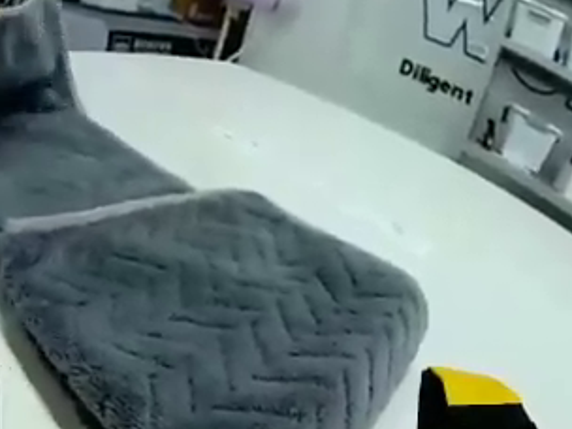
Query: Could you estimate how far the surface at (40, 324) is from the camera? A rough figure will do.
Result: 13 cm
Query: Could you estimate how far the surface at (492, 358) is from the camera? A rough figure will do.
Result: 27 cm
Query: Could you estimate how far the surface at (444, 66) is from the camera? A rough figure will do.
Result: 234 cm
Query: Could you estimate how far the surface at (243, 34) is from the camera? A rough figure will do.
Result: 273 cm
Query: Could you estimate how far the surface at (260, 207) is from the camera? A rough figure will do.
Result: 26 cm
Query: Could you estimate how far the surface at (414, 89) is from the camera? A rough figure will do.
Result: 247 cm
